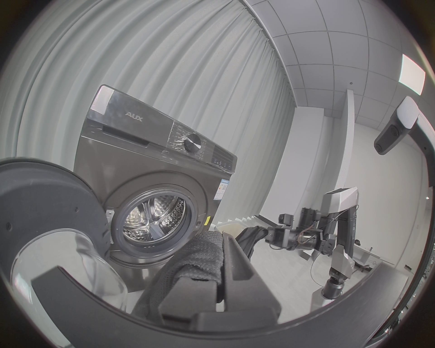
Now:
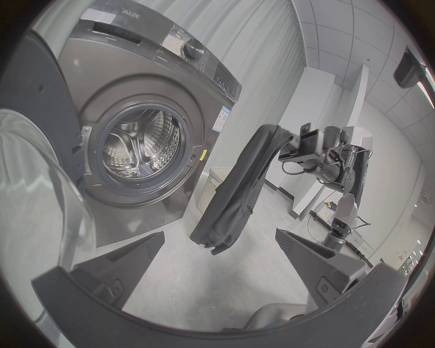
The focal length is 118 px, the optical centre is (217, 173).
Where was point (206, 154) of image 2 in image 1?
[210, 219]
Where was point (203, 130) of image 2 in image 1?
[205, 201]
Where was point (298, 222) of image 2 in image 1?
[311, 263]
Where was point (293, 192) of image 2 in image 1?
hidden
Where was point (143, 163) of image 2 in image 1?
[152, 221]
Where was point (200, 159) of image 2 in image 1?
[205, 224]
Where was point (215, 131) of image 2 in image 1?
[216, 200]
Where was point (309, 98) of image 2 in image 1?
[303, 137]
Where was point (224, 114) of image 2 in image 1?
[223, 185]
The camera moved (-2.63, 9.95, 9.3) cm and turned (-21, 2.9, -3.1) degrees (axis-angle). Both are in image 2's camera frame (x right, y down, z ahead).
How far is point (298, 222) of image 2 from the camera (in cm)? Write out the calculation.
In image 1: (311, 263)
Lens distortion: too large to triangulate
Estimated depth ≈ 155.5 cm
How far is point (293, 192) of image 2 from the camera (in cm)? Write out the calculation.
In image 1: hidden, so can't triangulate
Estimated depth ≈ 240.8 cm
